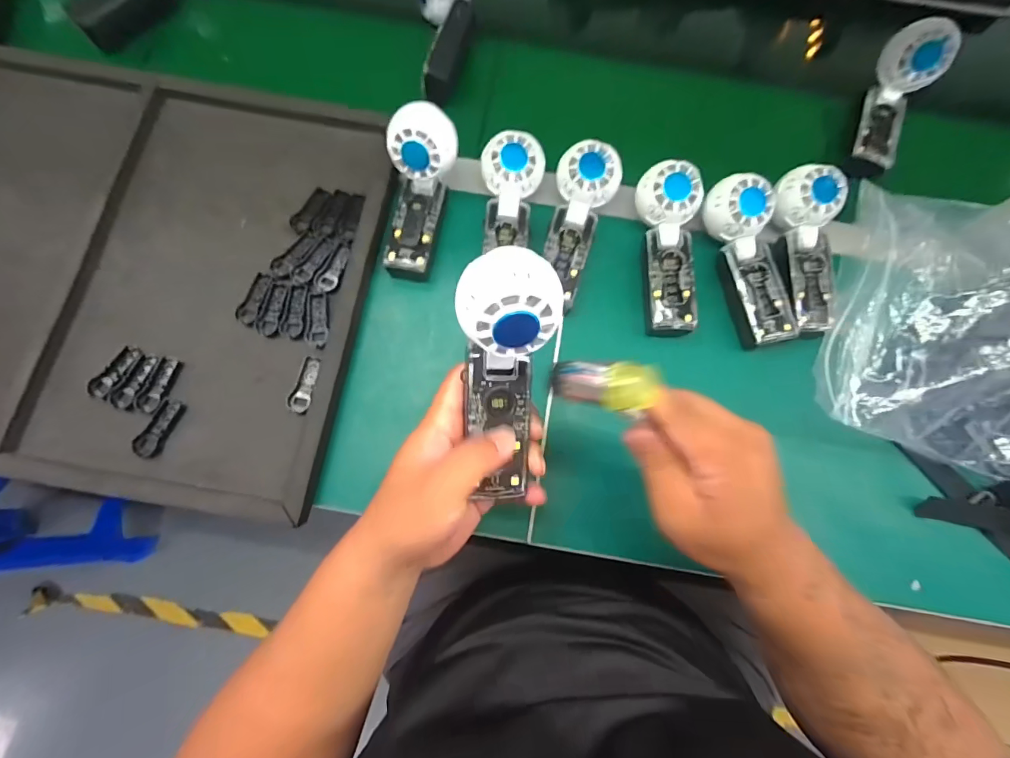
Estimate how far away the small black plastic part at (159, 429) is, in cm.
38.4
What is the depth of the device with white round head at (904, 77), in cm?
45.3
